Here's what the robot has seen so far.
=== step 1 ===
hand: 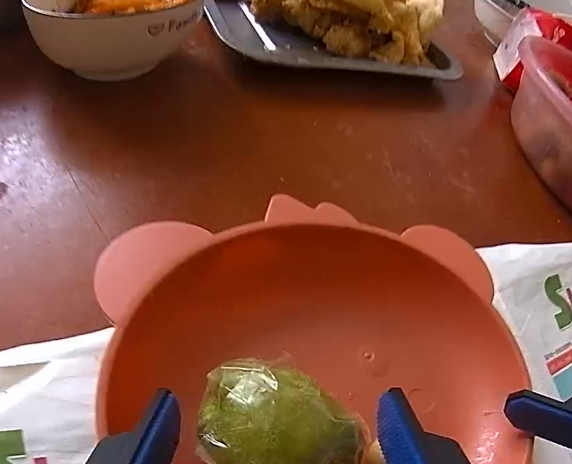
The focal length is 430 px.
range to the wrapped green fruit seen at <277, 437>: 100 mm.
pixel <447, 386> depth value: 161 mm.
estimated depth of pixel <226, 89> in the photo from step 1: 258 mm.
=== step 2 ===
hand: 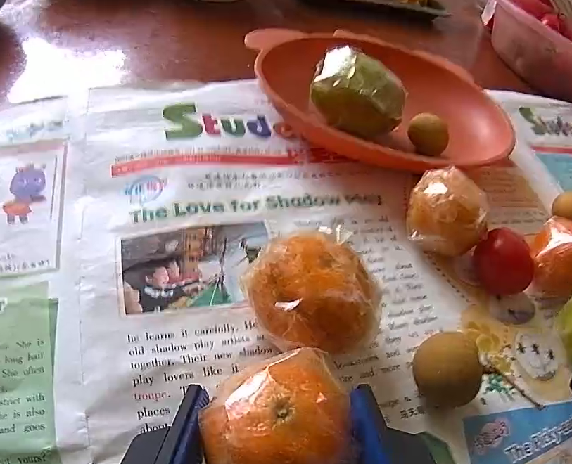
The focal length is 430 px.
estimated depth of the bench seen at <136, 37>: 293 mm.
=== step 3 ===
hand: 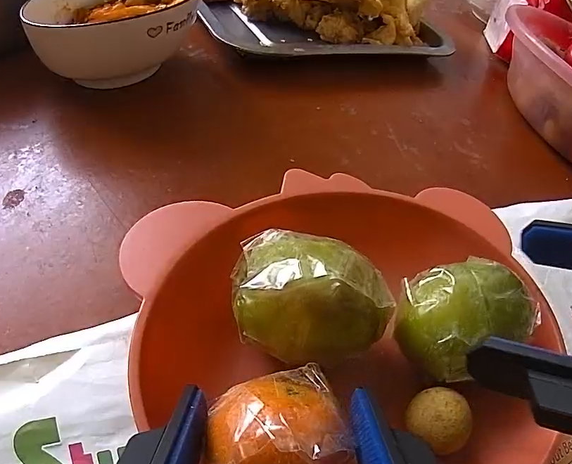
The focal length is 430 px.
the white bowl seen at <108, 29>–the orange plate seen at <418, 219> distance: 179 mm.
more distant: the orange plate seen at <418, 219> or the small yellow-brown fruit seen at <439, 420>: The orange plate.
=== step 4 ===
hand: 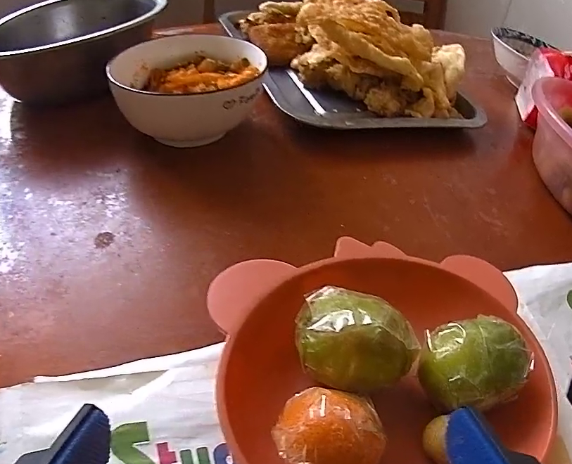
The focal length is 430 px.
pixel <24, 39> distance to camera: 361 mm.
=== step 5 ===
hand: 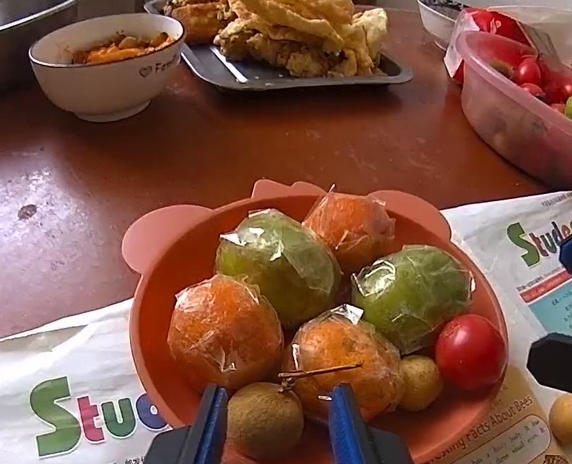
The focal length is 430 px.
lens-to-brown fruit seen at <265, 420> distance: 126 mm.
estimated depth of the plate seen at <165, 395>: 131 mm.
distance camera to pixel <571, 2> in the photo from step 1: 667 mm.
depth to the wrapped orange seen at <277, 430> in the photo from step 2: 87 mm.
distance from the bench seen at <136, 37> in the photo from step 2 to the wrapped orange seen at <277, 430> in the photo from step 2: 303 mm.
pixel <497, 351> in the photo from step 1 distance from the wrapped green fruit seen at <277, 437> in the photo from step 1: 106 mm.
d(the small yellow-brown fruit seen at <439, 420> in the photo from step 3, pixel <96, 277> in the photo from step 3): 138 mm.
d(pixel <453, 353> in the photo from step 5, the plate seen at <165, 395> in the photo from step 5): 104 mm.
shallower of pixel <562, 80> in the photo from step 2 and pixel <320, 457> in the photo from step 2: Pixel <320, 457> in the photo from step 2.
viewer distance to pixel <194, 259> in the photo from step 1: 145 mm.
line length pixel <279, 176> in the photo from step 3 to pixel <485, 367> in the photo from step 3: 138 mm.
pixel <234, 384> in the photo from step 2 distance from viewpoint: 100 mm.
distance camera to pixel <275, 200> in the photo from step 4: 276 mm.
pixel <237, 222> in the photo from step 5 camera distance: 200 mm.
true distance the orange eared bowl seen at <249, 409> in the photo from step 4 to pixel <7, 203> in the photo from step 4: 220 mm.
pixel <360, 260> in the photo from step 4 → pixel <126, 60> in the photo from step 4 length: 232 mm.
